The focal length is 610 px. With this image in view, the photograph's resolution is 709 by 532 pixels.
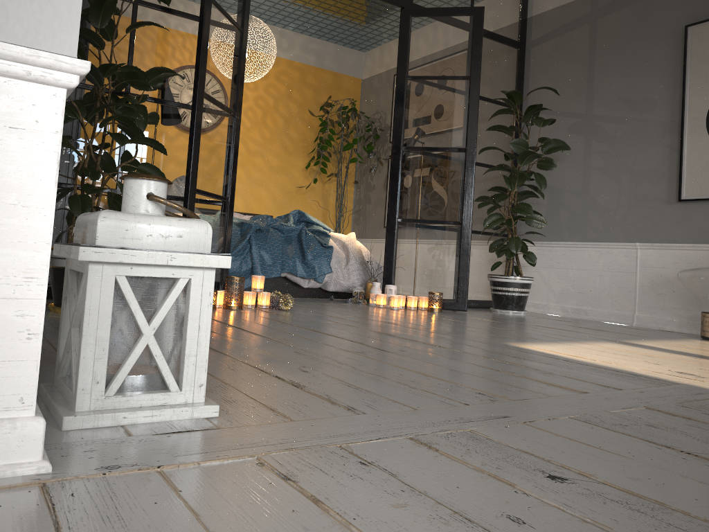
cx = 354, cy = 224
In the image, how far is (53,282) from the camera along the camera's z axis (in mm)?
2800

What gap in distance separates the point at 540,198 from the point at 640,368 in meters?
3.09

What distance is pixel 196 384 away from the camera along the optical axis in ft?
4.00

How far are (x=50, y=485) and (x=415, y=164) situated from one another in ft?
13.2

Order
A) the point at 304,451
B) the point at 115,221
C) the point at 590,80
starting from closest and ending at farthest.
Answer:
the point at 304,451, the point at 115,221, the point at 590,80

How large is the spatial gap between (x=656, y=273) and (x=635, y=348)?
159 centimetres

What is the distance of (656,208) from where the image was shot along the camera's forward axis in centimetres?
436

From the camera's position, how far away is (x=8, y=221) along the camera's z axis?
863mm

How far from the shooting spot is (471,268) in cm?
515

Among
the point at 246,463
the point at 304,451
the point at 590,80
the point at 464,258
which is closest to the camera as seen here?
the point at 246,463

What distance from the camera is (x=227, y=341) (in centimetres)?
226

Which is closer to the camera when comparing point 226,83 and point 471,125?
point 226,83

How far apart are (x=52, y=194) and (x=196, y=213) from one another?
2637 mm

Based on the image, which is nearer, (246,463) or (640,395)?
(246,463)

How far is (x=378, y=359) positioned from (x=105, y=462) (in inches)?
50.0

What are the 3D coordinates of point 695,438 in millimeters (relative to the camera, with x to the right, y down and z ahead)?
(733, 460, 1317)

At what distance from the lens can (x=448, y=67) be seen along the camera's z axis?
468cm

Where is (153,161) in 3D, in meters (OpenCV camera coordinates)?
(-1.22, -0.38, 3.72)

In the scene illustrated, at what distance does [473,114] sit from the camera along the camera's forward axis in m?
4.60

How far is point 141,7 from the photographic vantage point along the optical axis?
145 inches

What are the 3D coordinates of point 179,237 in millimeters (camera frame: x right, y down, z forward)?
(-345, 27, 1210)

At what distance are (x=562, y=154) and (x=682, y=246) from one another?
1.28m

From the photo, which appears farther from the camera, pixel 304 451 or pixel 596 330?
pixel 596 330
